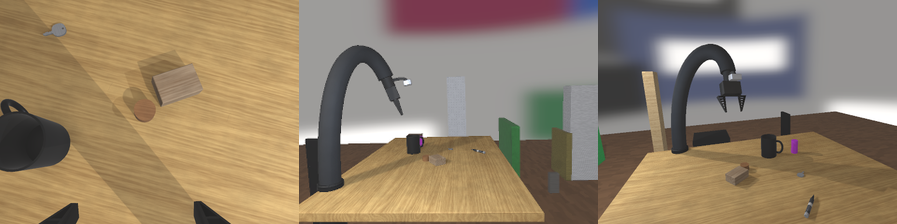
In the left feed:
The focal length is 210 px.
If I'm the end effector, what's the offset to the block from my fingertips?
Right: 0.054 m, up: 0.069 m, forward: 0.245 m
I need the distance between the fingertips and the cylinder.
About 0.236 m
Report the distance the mug lies ahead of the fingertips along the gripper's heading.
About 0.224 m
